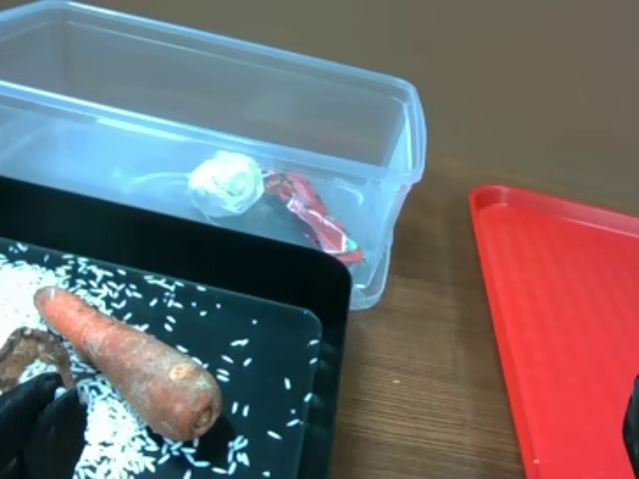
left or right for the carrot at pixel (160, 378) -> left
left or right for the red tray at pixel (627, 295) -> right
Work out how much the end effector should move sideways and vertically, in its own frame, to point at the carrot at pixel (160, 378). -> left 8.5cm and down 11.0cm
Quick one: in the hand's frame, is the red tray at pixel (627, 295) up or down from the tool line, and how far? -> down 19.9cm
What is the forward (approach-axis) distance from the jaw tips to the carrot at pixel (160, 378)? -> 12.2cm
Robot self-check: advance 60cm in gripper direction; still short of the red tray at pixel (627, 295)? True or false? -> false
